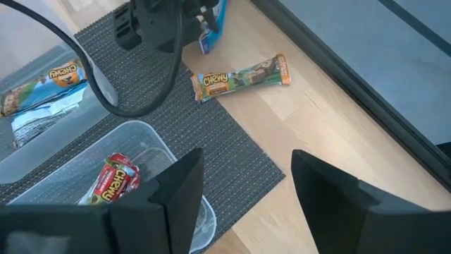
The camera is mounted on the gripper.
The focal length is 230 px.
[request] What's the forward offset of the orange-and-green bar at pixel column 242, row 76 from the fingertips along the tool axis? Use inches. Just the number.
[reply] 8.5
